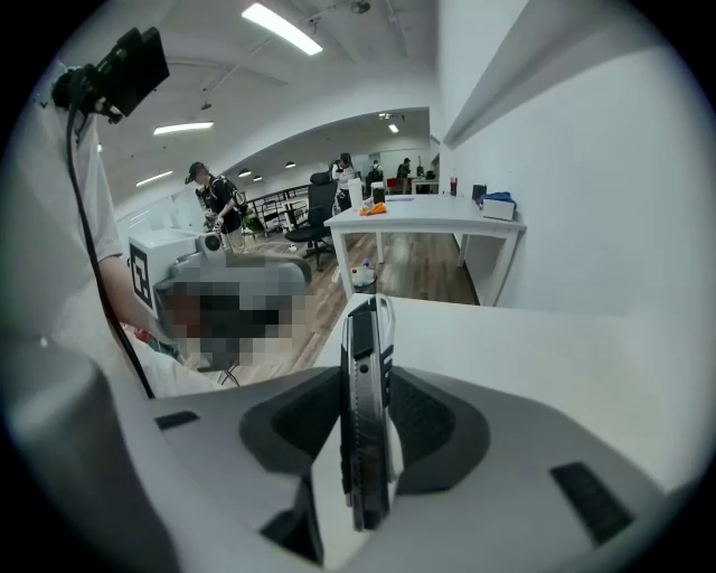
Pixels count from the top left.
Operator: Give the pixel coordinates of the utility knife. Answer "NOT_FOUND" if you can't see it.
Robot: (364,414)
Operator: Compare the depth of point (482,186) and point (295,284); which is closer to the camera? Answer in a sentence.
Robot: When point (482,186) and point (295,284) are compared by distance to the camera, the closer is point (295,284).
Operator: Say the depth of point (369,255). Answer in a sentence.
Robot: In this image, the depth of point (369,255) is roughly 227 centimeters.
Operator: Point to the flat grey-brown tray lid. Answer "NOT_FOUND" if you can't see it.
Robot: NOT_FOUND
